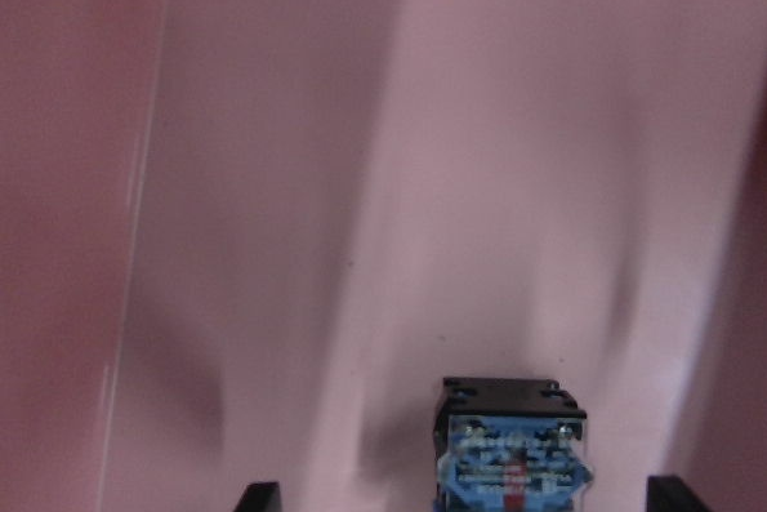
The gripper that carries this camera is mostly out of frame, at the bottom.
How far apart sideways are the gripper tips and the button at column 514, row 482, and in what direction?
0.012 m to the right.

